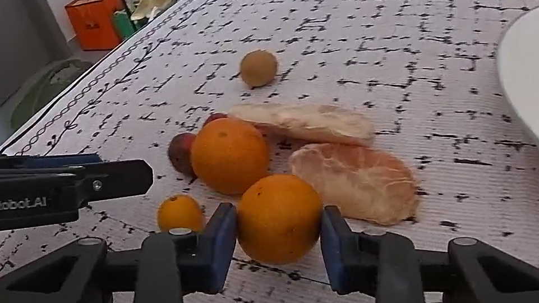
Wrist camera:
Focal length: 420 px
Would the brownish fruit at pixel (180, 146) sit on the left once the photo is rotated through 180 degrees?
no
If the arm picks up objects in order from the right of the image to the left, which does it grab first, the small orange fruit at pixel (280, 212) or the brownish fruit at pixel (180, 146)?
the small orange fruit
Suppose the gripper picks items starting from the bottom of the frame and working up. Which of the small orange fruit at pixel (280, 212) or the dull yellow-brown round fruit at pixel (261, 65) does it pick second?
the dull yellow-brown round fruit
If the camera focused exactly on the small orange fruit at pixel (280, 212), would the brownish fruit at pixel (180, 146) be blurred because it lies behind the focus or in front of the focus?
behind the focus
